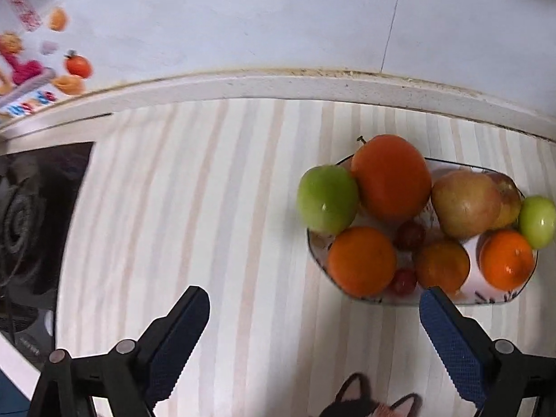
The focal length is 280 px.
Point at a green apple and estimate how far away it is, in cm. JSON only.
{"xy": [327, 197], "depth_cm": 22.6}
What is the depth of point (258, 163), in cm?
32.1
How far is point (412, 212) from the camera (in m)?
0.242
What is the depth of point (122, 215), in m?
0.303
